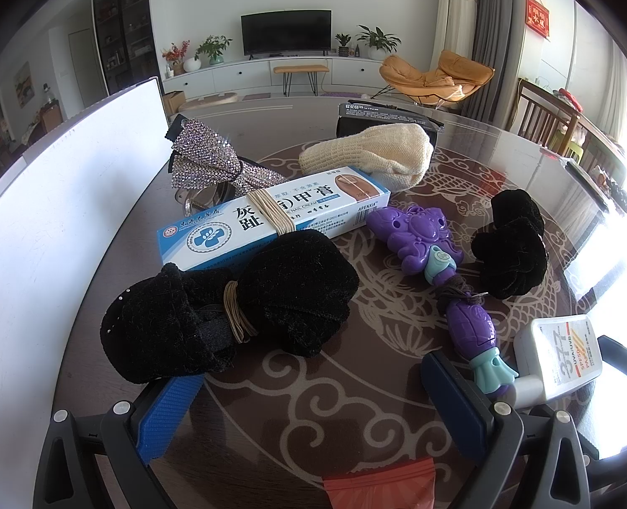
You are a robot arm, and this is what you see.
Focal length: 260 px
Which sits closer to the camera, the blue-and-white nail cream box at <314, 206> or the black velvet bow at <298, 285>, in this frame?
black velvet bow
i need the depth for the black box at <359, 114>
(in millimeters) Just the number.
224
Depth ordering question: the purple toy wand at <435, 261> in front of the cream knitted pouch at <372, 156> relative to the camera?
Yes
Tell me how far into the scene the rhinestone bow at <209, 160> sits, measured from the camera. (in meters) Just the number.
0.116
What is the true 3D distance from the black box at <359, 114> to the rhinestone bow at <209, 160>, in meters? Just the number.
0.171
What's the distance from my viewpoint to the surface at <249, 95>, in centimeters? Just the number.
211.0
